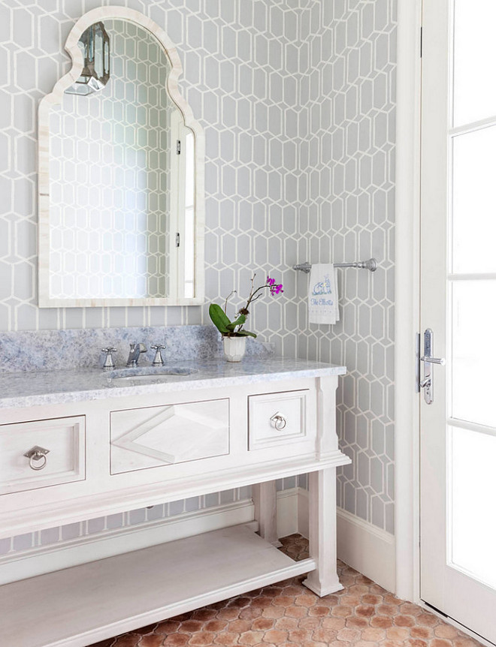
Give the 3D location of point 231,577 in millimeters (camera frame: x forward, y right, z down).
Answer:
(1838, -57, 893)

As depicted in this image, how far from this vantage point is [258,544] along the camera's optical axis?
2.07 m

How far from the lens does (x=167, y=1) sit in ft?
6.79

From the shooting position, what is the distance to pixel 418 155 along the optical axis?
6.03ft

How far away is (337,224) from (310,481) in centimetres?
106

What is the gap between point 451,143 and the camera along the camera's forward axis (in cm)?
173

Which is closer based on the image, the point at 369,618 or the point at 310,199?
the point at 369,618

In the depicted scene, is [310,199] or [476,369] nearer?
[476,369]

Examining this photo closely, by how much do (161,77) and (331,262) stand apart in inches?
39.8

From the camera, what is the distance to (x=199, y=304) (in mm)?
2156

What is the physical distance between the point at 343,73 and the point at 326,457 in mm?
1549

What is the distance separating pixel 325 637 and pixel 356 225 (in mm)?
1485

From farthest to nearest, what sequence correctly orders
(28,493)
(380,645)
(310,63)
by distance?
(310,63) → (380,645) → (28,493)

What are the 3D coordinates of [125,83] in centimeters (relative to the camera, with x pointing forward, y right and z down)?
(198, -46, -91)

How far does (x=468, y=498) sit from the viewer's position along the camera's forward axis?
67.4 inches

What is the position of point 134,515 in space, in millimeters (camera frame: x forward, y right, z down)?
(2061, -445, 756)

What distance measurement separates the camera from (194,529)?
2.19 meters

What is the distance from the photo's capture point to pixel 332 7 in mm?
2223

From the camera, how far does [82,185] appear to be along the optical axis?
1913 mm

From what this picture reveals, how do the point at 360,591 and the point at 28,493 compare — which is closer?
the point at 28,493

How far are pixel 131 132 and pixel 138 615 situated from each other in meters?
1.68

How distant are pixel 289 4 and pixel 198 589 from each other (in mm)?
2454

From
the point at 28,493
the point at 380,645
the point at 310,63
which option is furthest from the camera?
the point at 310,63
